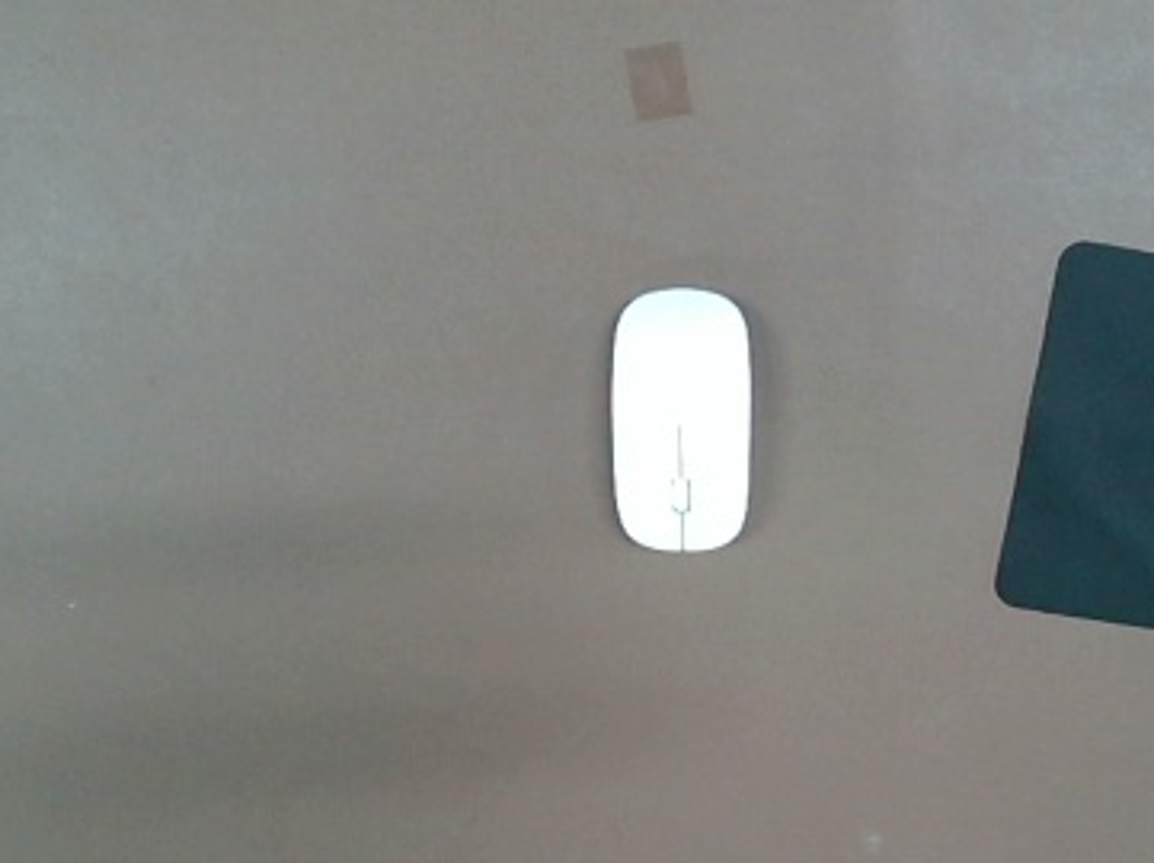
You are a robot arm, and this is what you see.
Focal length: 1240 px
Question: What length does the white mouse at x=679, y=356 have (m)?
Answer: approximately 0.112 metres

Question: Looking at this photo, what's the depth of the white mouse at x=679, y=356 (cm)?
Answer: approximately 52.3 centimetres

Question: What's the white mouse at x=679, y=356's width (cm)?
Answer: approximately 5.8 centimetres

